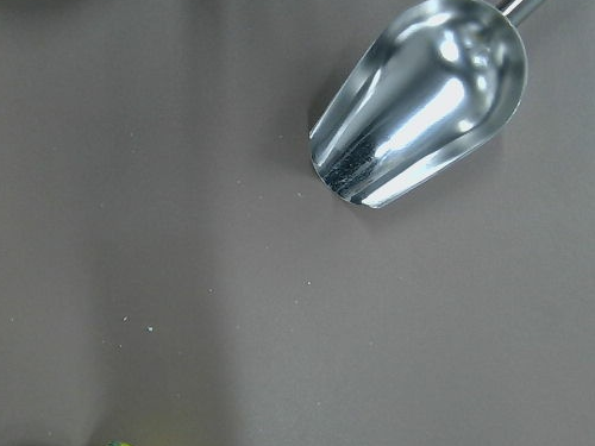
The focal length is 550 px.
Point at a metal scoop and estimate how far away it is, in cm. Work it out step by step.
Pixel: (438, 83)
Edge pixels: (400, 15), (510, 115)
Size in pixels = √((510 − 400)² + (115 − 15)²) = 149 px
True size ≈ 9.4 cm
Depth = focal length × true size ÷ size in pixels = 550 × 9.4 ÷ 149 = 34.7 cm
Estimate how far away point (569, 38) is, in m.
0.378
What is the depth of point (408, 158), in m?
0.363
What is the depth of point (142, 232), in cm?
39.1
